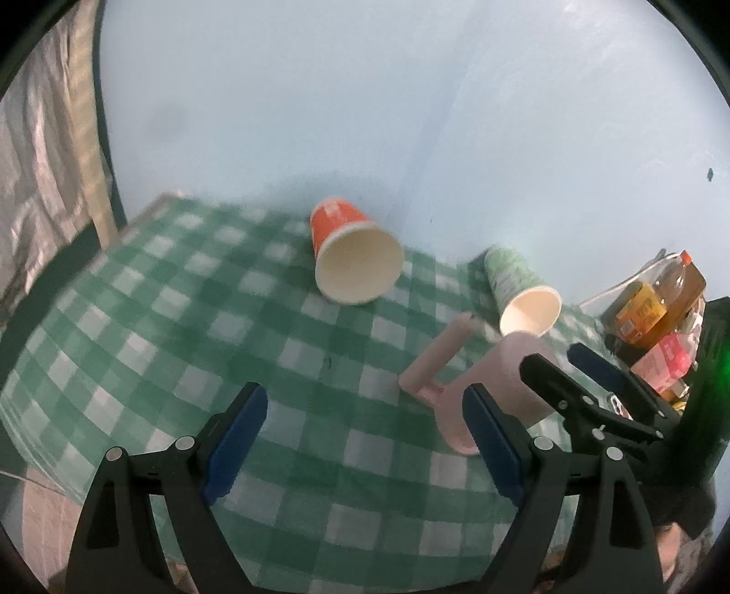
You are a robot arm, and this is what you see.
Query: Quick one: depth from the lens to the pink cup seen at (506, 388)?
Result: around 6.1 inches
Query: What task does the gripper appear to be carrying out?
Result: Handling cups on a table
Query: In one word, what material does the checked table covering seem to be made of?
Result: Fabric
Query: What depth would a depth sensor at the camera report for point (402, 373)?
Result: around 9.4 inches
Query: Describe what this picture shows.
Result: A black gripper reaches over a green and white checked tablecloth toward a pink mug lying on its side, with an orange cup and a pale green cup also tipped over near a pale wall.
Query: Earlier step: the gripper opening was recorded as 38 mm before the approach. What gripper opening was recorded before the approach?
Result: The recorded gripper opening was 38 mm.
